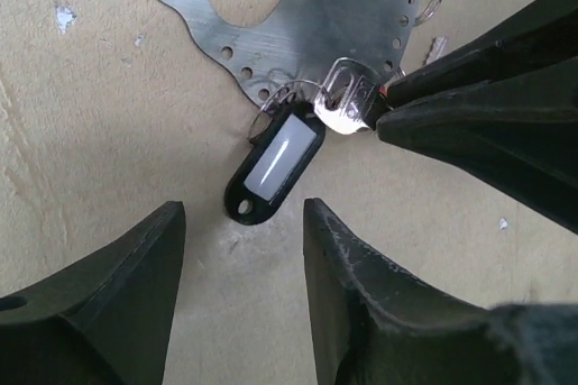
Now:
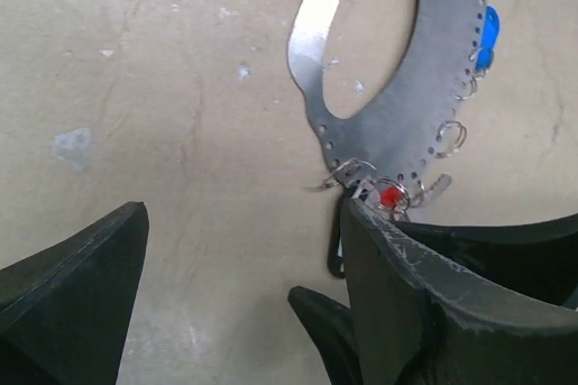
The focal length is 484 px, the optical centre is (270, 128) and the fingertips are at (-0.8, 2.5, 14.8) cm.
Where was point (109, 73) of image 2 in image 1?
out of view
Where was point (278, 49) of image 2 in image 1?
out of view
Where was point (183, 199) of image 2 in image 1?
[44, 242]
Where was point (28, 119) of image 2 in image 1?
out of view
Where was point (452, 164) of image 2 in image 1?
[439, 23]
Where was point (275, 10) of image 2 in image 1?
out of view
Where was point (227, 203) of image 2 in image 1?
[117, 218]
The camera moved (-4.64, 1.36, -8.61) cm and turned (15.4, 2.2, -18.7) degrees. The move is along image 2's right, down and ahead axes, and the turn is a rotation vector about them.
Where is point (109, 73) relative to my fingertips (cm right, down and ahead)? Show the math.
In image 1: out of view, so can't triangulate
Estimated depth ≈ 20.1 cm
Right of the camera = (x − centre x) × depth / focal length = (109 − 270) × 20.1 / 484 = -6.7 cm
Down from the camera = (y − centre y) × depth / focal length = (73 − 128) × 20.1 / 484 = -2.3 cm
From the fingertips = (right, down, depth) − fingertips = (-6.7, -2.3, 20.1) − (-0.8, 2.5, 14.8) = (-5.9, -4.8, 5.3) cm
Between the fingers? no
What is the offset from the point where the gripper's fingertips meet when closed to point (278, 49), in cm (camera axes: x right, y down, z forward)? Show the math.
In image 1: out of view, so can't triangulate
Estimated depth ≈ 24.2 cm
Right of the camera = (x − centre x) × depth / focal length = (278 − 270) × 24.2 / 484 = 0.4 cm
Down from the camera = (y − centre y) × depth / focal length = (49 − 128) × 24.2 / 484 = -3.9 cm
From the fingertips = (right, down, depth) − fingertips = (0.4, -3.9, 24.2) − (-0.8, 2.5, 14.8) = (1.2, -6.4, 9.4) cm
Between the fingers? no
